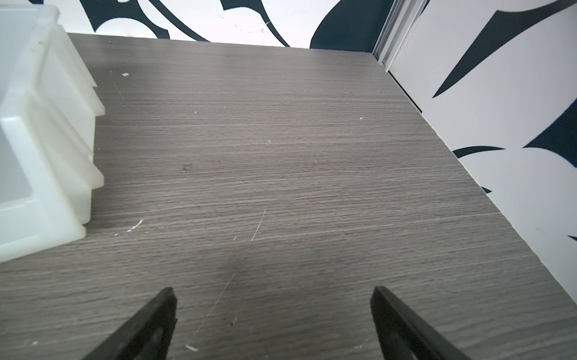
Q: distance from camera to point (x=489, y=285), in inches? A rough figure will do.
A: It's 6 inches away.
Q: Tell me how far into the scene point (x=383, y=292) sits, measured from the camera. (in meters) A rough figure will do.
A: 0.09 meters.
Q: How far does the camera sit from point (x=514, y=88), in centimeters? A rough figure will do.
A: It's 24 centimeters away.
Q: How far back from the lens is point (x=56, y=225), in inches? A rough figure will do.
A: 4 inches or so.
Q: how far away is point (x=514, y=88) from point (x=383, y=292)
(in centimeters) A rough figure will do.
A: That's roughly 32 centimeters.
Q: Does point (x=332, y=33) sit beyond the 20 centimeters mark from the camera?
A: Yes.
